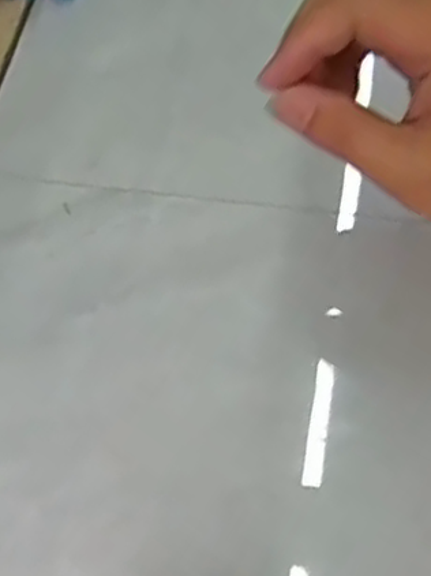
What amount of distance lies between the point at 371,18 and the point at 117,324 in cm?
19.8

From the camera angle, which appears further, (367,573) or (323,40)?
(367,573)

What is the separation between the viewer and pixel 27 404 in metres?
0.43

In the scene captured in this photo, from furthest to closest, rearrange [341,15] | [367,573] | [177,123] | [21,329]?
1. [177,123]
2. [21,329]
3. [367,573]
4. [341,15]

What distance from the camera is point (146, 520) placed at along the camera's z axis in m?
0.41

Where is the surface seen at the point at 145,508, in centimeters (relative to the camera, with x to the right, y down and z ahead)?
(-3.0, 9.3, 40.9)

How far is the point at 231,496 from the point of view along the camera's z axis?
1.344 ft

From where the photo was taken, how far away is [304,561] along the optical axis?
401 mm

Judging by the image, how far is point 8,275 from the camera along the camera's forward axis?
0.46 metres

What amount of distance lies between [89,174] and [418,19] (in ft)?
0.73

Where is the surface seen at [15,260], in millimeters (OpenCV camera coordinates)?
(-99, -15, 465)

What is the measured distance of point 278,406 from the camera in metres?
0.42

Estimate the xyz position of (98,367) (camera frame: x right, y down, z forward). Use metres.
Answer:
(-0.053, 0.036, 0.435)

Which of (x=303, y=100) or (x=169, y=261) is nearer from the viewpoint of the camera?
(x=303, y=100)

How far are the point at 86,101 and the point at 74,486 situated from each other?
0.691 ft

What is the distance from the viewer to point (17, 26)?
1.722 ft

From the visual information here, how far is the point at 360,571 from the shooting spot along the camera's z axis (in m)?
0.40

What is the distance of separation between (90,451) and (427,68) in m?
0.22

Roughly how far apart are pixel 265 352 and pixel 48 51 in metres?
0.22

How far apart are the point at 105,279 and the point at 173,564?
138 millimetres

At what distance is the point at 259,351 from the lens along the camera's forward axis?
429 mm

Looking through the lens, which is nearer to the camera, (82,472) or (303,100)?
(303,100)

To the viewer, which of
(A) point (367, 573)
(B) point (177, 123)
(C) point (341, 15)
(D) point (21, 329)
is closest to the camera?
(C) point (341, 15)
